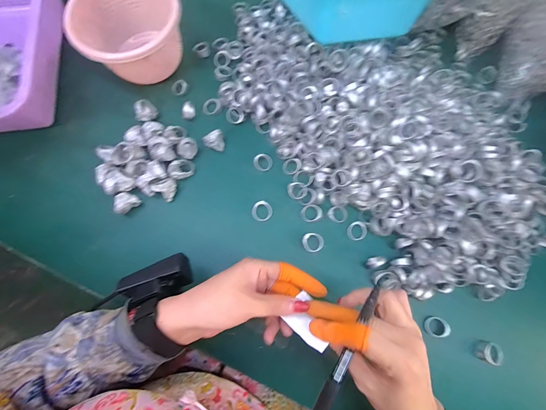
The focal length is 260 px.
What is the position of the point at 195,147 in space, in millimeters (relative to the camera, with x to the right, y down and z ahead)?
(-115, -85, 394)

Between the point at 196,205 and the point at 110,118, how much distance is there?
0.21 metres

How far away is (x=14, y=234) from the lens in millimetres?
389

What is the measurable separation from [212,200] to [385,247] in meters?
0.26

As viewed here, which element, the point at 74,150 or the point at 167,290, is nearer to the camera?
the point at 167,290

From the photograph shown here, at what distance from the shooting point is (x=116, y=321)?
25.7cm

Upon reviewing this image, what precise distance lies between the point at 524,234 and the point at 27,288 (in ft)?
5.09

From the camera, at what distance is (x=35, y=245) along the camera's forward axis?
390 mm

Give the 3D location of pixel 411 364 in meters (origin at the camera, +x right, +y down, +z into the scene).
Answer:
(0.106, 0.121, 0.196)

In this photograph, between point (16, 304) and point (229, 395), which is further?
point (16, 304)

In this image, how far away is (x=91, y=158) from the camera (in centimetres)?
41.5

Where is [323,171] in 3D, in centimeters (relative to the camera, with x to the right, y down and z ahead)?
(7.1, -4.7, 36.2)

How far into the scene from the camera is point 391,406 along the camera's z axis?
21.1 cm

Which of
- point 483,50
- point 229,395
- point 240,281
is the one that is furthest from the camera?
point 483,50

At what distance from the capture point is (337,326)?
22.1cm

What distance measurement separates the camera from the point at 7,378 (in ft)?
0.81

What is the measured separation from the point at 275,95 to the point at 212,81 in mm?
135

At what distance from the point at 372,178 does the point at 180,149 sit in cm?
27.4

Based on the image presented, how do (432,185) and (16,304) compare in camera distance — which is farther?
(16,304)

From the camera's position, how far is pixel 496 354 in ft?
1.07

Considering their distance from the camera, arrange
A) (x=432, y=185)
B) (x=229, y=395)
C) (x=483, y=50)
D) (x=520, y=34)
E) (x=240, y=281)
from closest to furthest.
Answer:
(x=240, y=281), (x=229, y=395), (x=432, y=185), (x=520, y=34), (x=483, y=50)

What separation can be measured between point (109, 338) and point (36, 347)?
82 millimetres

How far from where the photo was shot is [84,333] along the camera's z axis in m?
0.26
